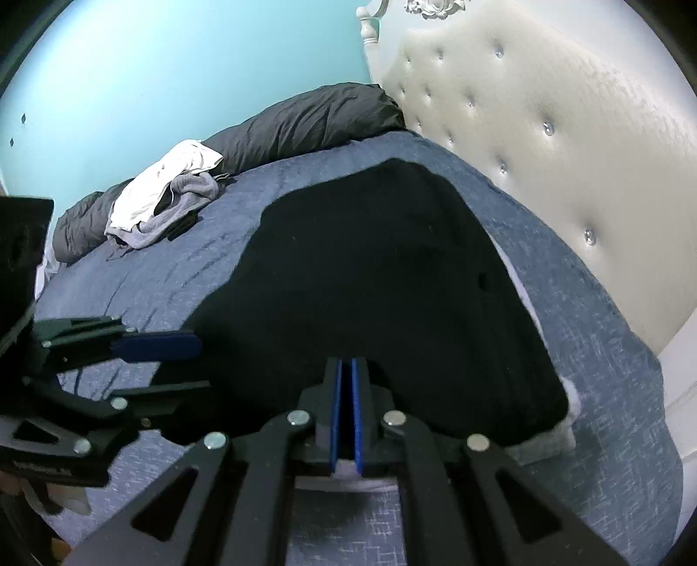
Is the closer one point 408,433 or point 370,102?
point 408,433

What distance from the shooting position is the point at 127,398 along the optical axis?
7.8cm

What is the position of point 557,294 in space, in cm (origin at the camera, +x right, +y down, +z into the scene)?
(20.6, -0.6, 20.5)

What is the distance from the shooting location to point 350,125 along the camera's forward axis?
0.677 m

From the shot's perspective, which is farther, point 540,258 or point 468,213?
point 540,258

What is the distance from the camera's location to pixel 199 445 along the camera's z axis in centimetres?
6.0

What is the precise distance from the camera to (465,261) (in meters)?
0.125

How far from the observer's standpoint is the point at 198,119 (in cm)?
89.1

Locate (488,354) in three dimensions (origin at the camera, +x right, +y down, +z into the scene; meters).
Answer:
(0.055, 0.021, 0.093)

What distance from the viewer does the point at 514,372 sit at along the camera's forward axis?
8.6 centimetres

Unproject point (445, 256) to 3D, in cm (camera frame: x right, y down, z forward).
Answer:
(5.0, -2.2, 13.0)

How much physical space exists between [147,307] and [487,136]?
676 mm

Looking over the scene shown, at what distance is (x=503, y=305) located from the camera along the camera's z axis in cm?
10.5

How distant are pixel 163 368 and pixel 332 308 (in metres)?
0.118

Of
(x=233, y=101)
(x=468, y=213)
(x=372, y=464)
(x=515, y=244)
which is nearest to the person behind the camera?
(x=372, y=464)

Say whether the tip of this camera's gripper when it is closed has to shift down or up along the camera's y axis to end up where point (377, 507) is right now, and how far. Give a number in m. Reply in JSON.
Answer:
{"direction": "down", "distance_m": 0.102}

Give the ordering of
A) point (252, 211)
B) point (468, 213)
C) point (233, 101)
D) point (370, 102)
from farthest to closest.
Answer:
1. point (233, 101)
2. point (370, 102)
3. point (252, 211)
4. point (468, 213)

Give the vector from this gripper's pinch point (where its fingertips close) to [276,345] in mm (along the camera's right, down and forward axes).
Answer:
(-37, -13, 2)

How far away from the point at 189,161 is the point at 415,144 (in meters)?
0.729

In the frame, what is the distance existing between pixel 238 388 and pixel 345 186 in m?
0.205

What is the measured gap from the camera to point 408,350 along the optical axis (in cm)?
10.8

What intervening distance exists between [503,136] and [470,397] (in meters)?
0.392

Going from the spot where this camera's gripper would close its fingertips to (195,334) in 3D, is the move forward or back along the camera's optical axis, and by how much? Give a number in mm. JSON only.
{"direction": "forward", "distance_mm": 28}

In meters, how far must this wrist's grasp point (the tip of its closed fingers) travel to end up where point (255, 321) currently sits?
0.061

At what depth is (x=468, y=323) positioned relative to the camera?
0.103 metres

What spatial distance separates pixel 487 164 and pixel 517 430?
17.39 inches

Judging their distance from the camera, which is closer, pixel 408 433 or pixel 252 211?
pixel 408 433
